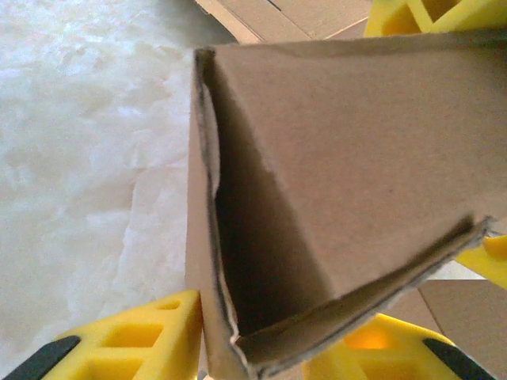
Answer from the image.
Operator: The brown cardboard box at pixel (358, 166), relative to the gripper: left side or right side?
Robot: right
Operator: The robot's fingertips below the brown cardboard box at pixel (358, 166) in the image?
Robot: yes
